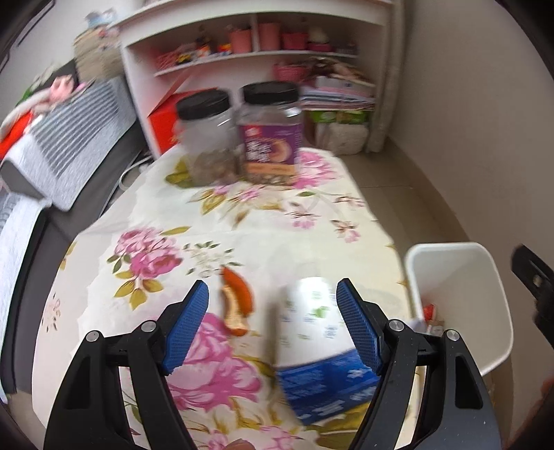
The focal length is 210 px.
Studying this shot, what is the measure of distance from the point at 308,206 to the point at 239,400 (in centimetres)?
28.6

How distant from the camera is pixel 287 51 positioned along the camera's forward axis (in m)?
0.724

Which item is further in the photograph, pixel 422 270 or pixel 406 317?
pixel 422 270

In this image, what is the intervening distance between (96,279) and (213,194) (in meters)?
0.261

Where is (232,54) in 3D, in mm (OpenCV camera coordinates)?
(-187, -798, 723)

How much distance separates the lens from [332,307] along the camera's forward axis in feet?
0.610

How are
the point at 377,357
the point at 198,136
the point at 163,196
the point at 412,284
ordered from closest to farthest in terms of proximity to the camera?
the point at 377,357 < the point at 412,284 < the point at 198,136 < the point at 163,196

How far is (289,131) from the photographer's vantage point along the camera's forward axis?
28.8cm

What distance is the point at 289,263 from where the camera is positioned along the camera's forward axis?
0.273m

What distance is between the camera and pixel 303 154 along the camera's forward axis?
429 mm

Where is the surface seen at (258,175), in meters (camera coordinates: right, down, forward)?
(-0.025, -0.092, 0.359)

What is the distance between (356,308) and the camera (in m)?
0.086

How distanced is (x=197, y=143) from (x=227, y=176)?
0.085 metres

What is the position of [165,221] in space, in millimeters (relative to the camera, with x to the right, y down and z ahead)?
(-188, -13, 339)

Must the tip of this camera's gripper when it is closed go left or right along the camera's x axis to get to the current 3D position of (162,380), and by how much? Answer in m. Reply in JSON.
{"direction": "left", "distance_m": 0.035}

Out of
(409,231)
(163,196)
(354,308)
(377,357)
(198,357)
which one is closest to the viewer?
(377,357)

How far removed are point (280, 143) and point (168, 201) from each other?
0.753 feet

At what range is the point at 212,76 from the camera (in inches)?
35.33

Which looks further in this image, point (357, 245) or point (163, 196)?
point (163, 196)

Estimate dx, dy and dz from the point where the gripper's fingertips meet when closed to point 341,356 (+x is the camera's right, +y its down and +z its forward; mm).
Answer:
(60, 75, 23)

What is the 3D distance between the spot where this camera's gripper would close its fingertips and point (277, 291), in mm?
126

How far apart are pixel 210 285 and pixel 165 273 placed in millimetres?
73

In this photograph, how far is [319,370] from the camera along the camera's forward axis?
0.489ft

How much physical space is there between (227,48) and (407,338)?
3.669 feet

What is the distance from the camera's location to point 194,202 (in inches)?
14.01

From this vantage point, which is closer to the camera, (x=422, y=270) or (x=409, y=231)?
(x=422, y=270)

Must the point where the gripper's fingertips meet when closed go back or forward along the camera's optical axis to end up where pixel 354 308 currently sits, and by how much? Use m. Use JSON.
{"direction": "back", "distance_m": 0.043}
